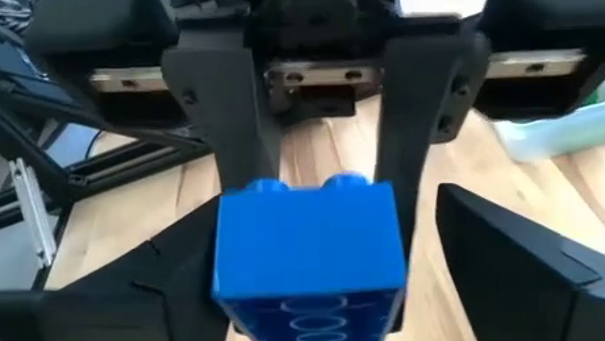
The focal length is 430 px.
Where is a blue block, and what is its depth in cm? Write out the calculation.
Location: (308, 261)
Opposite edges: (215, 272), (405, 263)
Apparent size = √((405 - 215)² + (272 - 263)²) = 190 px
Real size ≈ 3.3 cm
Distance = focal length × real size / apparent size = 430 × 3.3 / 190 = 7.5 cm
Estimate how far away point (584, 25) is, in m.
0.127
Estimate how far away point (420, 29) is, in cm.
13.5
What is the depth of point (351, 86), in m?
0.170
